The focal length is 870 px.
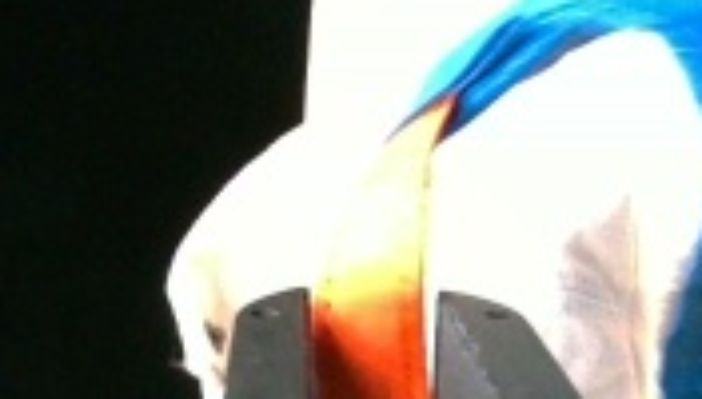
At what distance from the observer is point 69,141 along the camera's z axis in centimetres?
126.8

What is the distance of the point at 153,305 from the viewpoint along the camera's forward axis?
4.328 ft

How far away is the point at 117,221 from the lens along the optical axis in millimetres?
1299

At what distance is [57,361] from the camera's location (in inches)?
48.14

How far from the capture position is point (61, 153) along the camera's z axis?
126.1 centimetres

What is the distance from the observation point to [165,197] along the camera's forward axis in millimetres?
1351

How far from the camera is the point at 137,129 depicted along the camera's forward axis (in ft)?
4.385

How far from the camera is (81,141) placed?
1.279 metres
